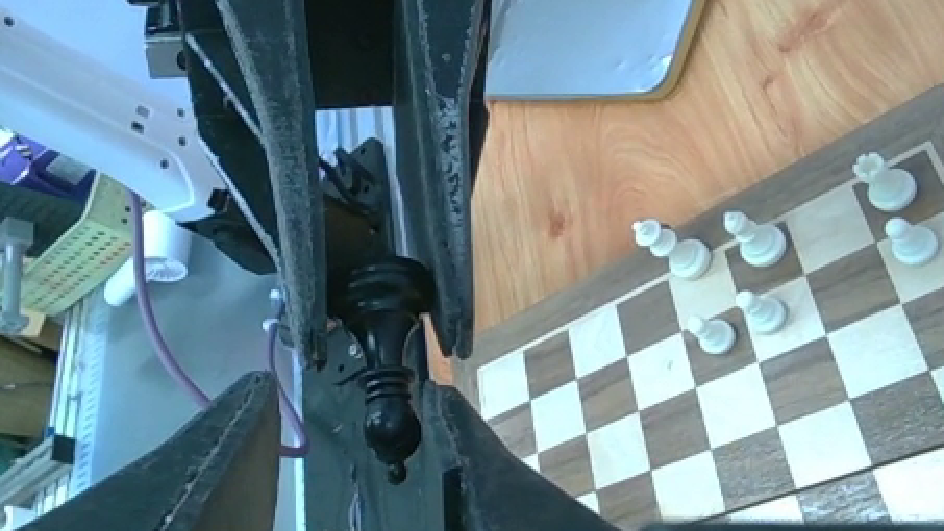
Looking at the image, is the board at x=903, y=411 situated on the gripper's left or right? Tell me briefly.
Confirmed: right.
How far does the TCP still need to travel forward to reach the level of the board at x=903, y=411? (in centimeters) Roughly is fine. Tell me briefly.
Close to 10 cm.
